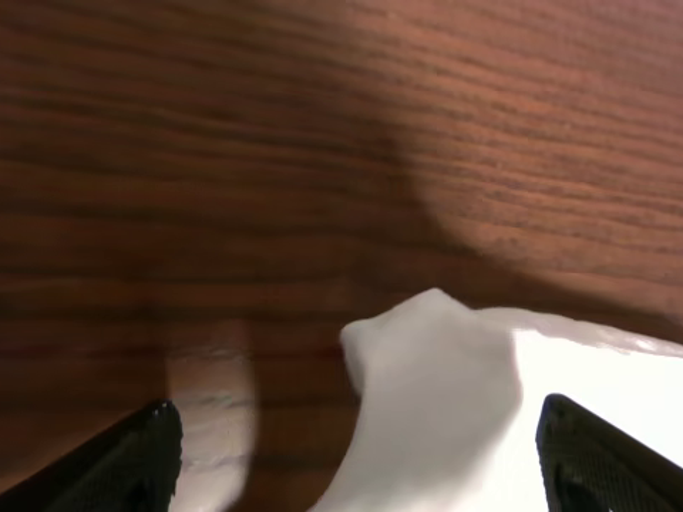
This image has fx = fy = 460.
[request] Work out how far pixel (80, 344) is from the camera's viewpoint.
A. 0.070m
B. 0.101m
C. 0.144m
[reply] B.
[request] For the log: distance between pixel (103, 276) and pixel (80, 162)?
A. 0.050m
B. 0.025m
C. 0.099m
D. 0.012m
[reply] B.
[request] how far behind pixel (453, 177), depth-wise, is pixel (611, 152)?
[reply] 0.023m
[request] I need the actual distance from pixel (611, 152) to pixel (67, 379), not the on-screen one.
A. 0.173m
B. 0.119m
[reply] A.
